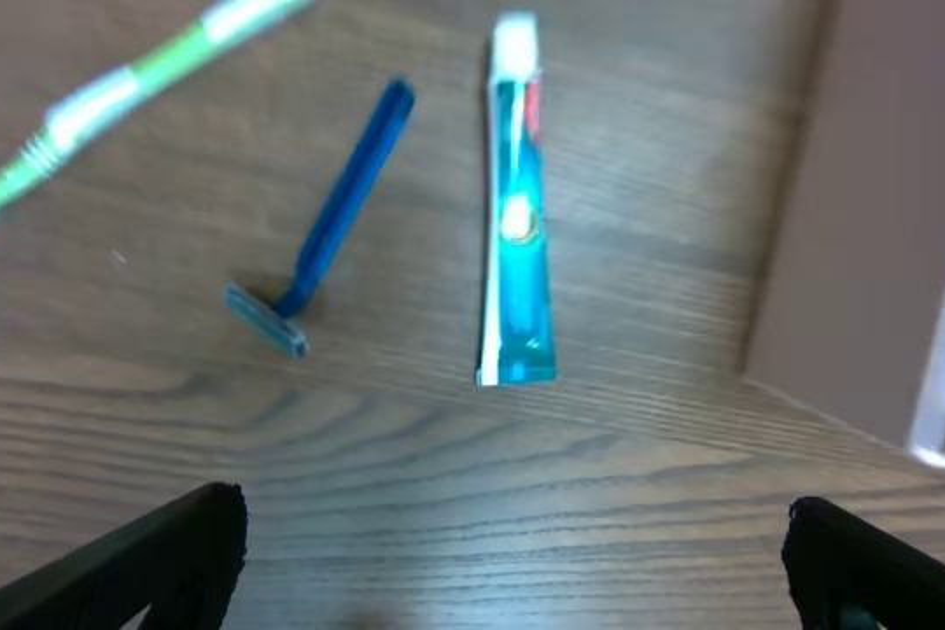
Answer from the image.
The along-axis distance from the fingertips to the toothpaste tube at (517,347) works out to 137 mm.
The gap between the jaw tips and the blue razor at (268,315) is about 162 mm.
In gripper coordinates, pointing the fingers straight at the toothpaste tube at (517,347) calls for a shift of 2 mm to the right and 44 mm down.
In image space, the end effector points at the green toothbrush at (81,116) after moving up.
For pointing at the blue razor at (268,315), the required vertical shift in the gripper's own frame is down.
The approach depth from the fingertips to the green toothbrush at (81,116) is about 154 mm.
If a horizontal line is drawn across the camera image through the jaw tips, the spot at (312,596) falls below it.
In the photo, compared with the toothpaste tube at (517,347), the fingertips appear lower.
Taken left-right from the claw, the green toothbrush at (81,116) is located 163 mm to the left.
